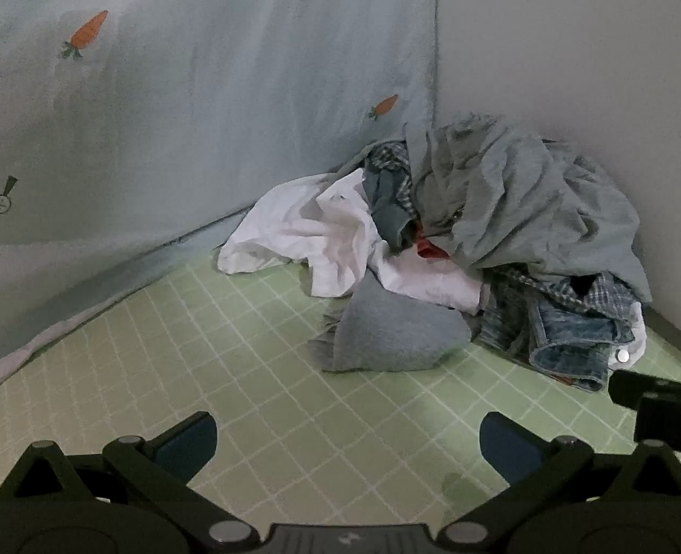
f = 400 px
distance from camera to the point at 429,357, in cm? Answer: 42.1 cm
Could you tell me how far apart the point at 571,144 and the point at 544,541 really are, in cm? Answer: 48.5 cm
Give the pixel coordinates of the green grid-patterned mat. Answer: 263,376
